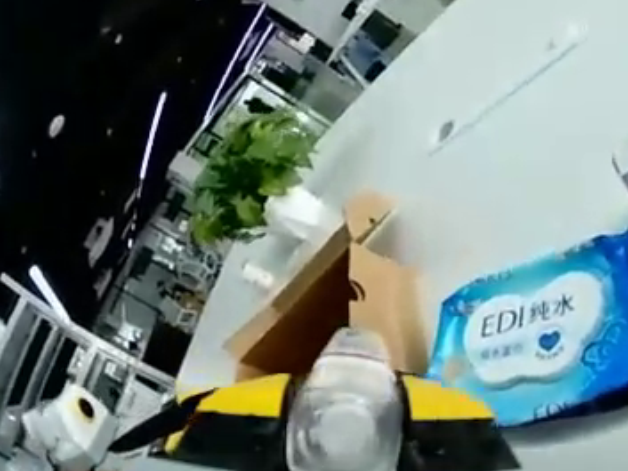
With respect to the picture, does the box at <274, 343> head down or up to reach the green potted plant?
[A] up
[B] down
[A]
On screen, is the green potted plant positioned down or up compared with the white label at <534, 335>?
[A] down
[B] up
[B]
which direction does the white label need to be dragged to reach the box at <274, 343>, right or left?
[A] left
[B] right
[A]
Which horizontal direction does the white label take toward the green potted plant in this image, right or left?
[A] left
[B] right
[A]
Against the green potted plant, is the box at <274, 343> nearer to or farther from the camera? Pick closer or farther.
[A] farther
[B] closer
[B]
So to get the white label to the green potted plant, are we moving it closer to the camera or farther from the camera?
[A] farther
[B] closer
[A]
